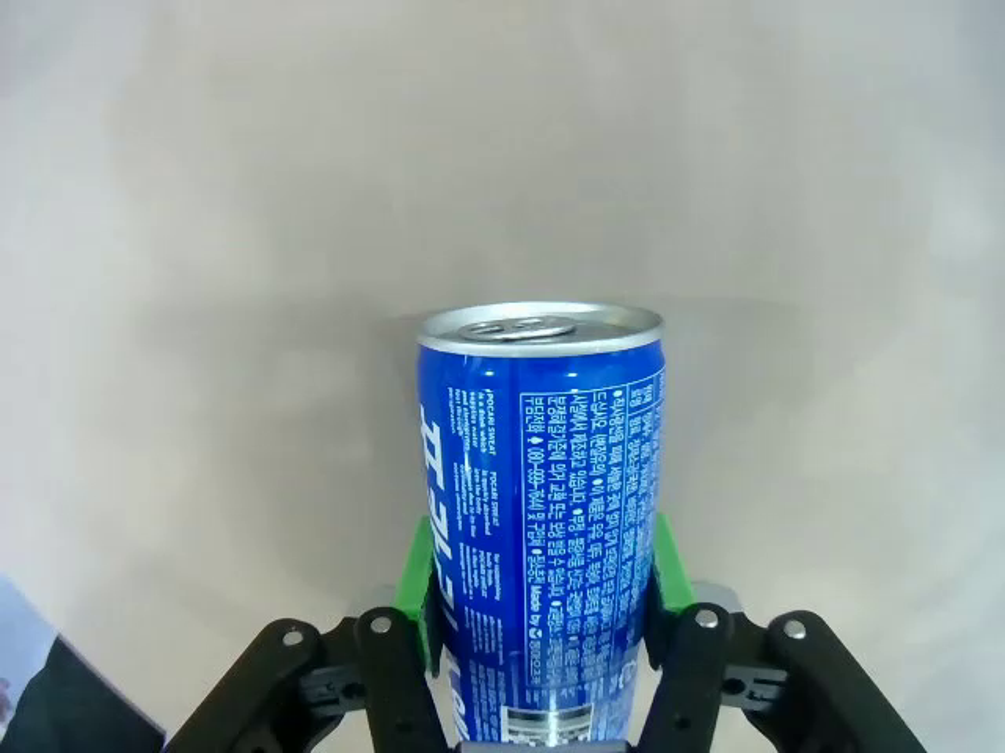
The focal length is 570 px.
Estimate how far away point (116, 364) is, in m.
0.17
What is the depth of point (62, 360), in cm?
17.3
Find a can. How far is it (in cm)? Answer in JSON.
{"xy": [542, 392], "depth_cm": 9.7}
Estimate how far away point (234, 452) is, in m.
0.18
